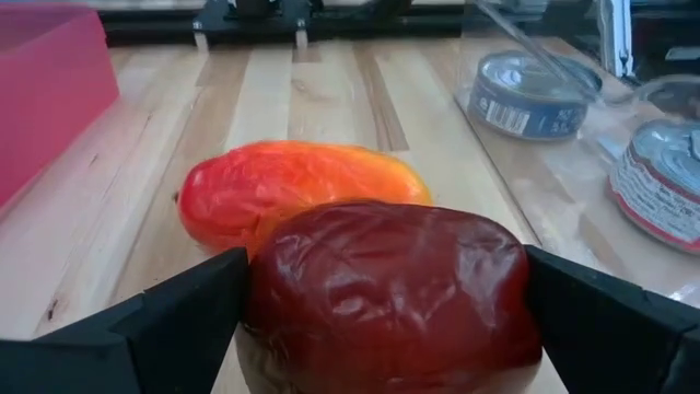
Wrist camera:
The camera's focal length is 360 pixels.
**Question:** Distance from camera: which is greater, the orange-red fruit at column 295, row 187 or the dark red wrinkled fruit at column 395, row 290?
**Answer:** The orange-red fruit.

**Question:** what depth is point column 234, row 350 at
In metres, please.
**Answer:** 0.146 m.

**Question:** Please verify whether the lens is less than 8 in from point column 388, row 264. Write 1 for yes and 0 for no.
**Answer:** 1

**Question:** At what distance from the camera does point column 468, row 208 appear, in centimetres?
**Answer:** 20.8 cm.

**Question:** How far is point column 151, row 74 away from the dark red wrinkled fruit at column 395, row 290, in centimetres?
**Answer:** 35.6 cm.

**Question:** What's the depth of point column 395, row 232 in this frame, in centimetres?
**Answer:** 9.0 cm.

